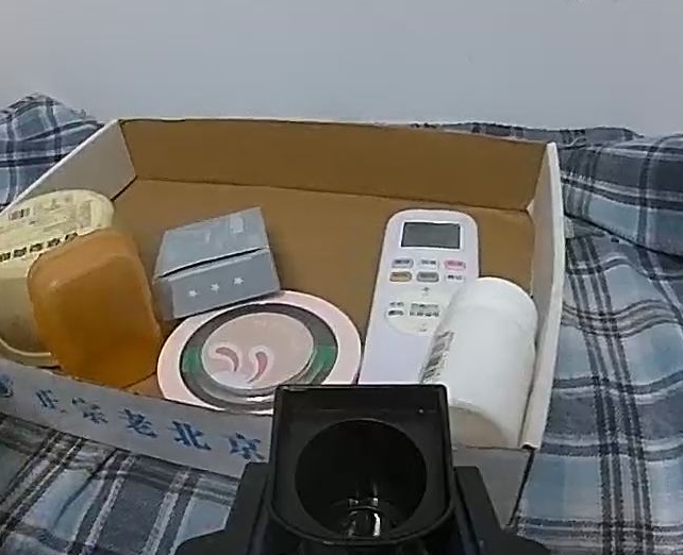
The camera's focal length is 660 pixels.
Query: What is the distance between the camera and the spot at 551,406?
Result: Maybe 9 in.
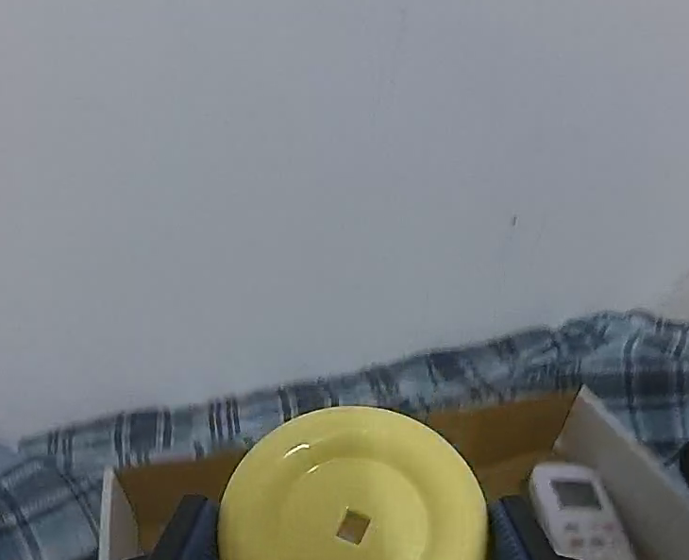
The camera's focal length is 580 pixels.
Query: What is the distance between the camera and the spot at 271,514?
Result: Maybe 4 in.
